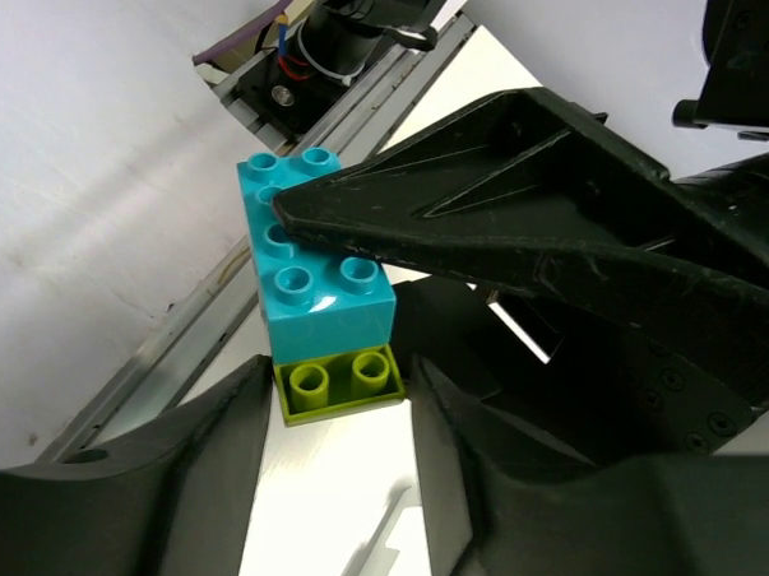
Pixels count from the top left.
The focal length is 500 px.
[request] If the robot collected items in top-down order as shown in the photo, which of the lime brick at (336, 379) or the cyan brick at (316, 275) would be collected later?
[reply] the lime brick
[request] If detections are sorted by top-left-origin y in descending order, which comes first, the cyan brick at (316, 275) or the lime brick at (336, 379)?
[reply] the lime brick
